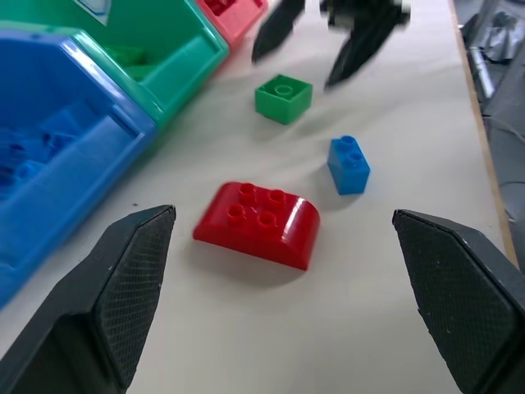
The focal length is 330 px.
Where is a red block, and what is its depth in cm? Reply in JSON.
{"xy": [258, 223], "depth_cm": 15.1}
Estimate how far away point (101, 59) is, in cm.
17.8
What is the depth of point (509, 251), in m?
0.149
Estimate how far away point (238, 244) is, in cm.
15.9
